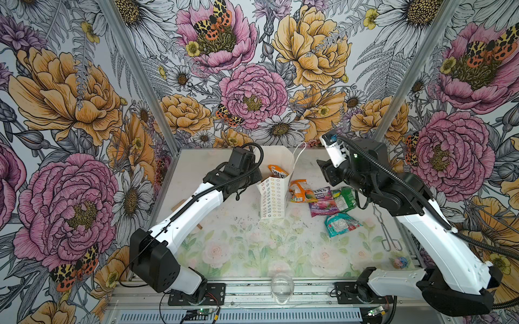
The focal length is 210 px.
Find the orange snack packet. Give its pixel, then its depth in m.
(299, 191), 0.978 m
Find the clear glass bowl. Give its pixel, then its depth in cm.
(282, 284), 78.9 cm
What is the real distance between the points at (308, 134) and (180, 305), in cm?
99.1
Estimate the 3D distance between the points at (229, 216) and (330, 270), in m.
0.481
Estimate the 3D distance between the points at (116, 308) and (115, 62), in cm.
90.2
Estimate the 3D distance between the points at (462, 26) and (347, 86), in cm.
40.7
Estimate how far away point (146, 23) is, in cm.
77.8
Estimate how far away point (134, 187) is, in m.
0.884
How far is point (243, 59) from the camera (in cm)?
88.7
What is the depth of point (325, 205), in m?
0.958
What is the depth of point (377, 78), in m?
0.952
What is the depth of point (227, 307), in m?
0.730
